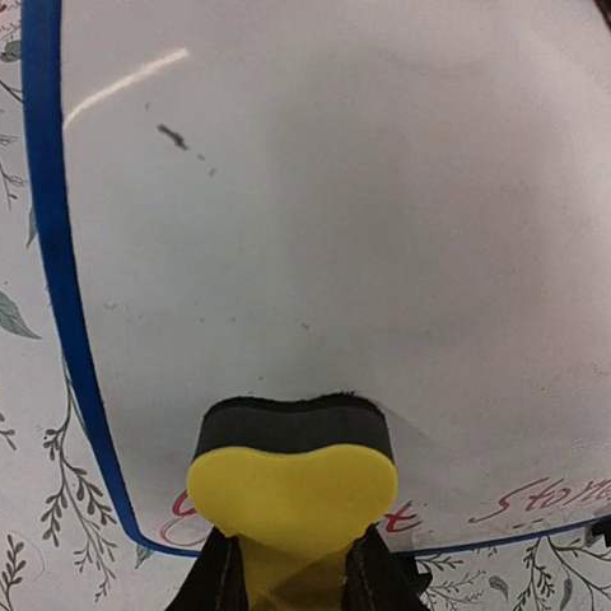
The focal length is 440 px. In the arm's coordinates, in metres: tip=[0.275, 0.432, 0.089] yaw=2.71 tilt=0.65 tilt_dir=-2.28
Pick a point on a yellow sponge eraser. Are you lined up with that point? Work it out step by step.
Yellow sponge eraser: pixel (293, 489)
Spot straight below the gripper: (294, 526)
Offset right in the picture: about -0.005 m
Offset up in the picture: about 0.016 m
Picture right, in the arm's axes = (cos(yaw), sin(yaw)) = (cos(2.71), sin(2.71)) = (-0.908, 0.418)
Picture up, in the arm's axes = (-sin(yaw), cos(yaw)) = (-0.418, -0.908)
Move = offset right * picture right + offset up * picture up = -0.005 * (-0.908, 0.418) + 0.016 * (-0.418, -0.908) = (-0.002, -0.017) m
New position = tip + move = (0.275, 0.432) + (-0.002, -0.017) = (0.273, 0.415) m
Length of the move = sqrt((-0.002)^2 + (-0.017)^2) = 0.017 m
Lined up (within 0.02 m)? 0.017 < 0.02, so yes
